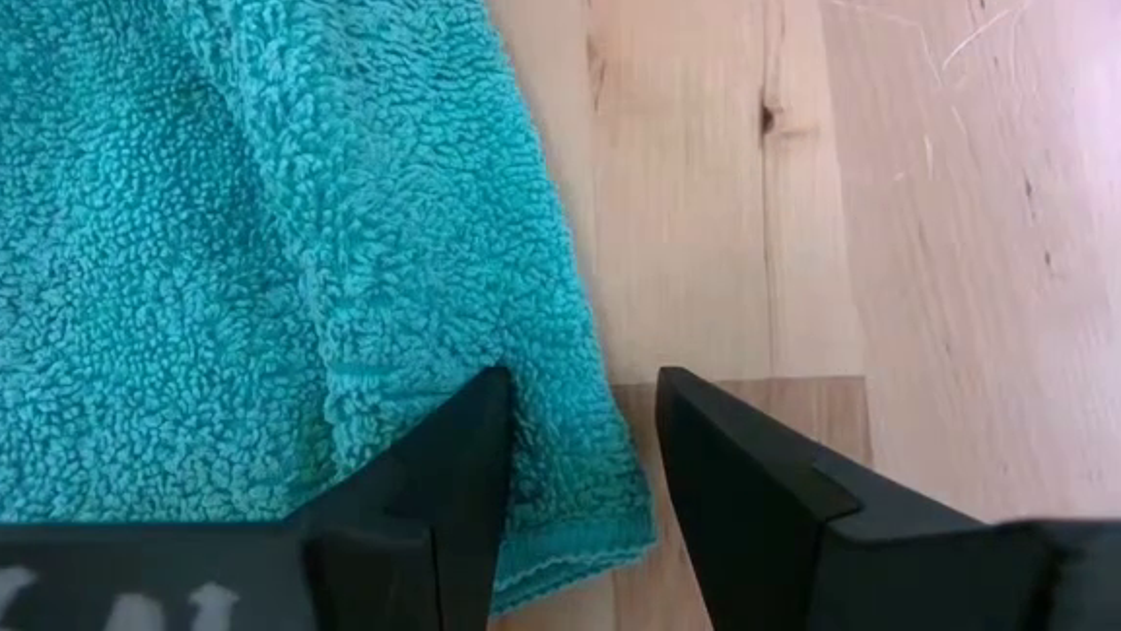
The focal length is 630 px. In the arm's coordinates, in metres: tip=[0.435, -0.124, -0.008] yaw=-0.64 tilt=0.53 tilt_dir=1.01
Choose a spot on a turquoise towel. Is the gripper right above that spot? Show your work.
Turquoise towel: pixel (249, 239)
Spot straight below the gripper: (578, 397)
Error right in the picture ≈ -0.059 m
Error up in the picture ≈ 0.029 m
Picture right, in the arm's axes = (cos(yaw), sin(yaw)) = (cos(-0.64), sin(-0.64)) = (0.802, -0.597)
Picture up, in the arm's axes = (-sin(yaw), cos(yaw)) = (0.597, 0.802)
Move = error right * picture right + error up * picture up = -0.059 * (0.802, -0.597) + 0.029 * (0.597, 0.802) = (-0.030, 0.058) m
New position = tip + move = (0.435, -0.124) + (-0.030, 0.058) = (0.405, -0.066) m
Distance to move = sqrt((-0.030)^2 + 0.058^2) = 0.065 m
Lined up (within 0.02 m)? 0.065 >= 0.02, so no
